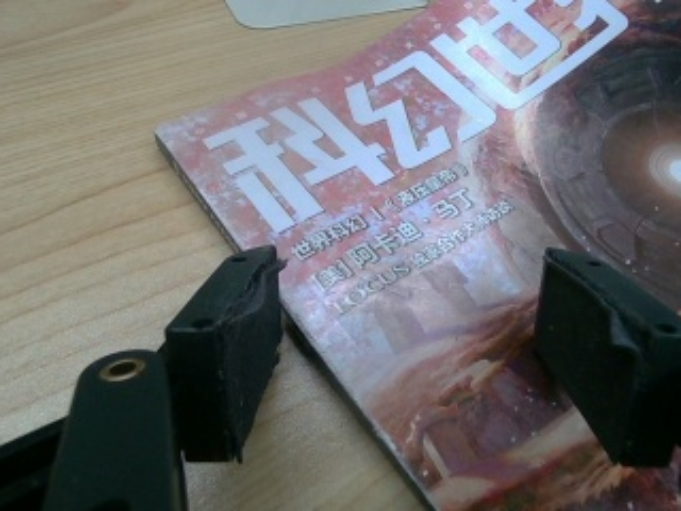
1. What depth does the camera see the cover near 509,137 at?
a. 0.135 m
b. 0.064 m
a
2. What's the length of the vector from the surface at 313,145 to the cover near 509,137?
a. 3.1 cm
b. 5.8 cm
b
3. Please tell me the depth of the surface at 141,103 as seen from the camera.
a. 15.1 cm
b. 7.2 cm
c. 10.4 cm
a
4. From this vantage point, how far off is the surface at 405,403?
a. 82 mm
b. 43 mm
a
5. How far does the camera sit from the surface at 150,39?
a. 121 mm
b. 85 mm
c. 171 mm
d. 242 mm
c
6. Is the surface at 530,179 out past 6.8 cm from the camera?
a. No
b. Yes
b
